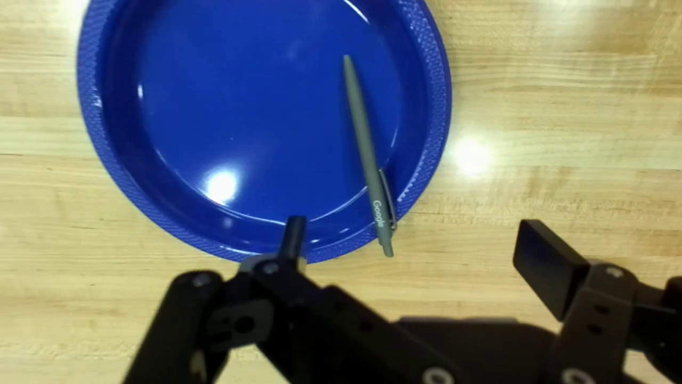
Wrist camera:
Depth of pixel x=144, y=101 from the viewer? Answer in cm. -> 25.4 cm
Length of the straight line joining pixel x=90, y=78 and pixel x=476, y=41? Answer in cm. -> 22.9 cm
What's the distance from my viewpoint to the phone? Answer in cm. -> No phone in view
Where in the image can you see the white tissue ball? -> White tissue ball not visible
